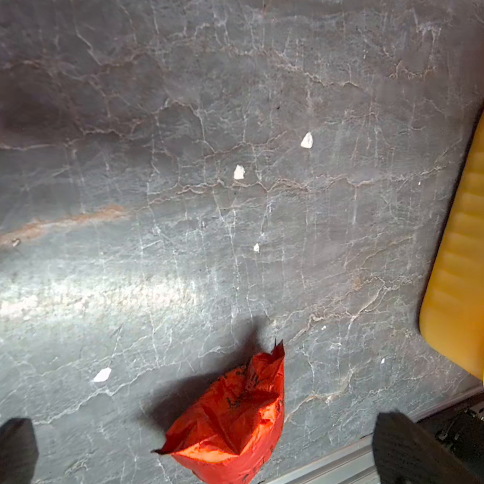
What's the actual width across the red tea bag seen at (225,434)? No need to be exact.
47 millimetres
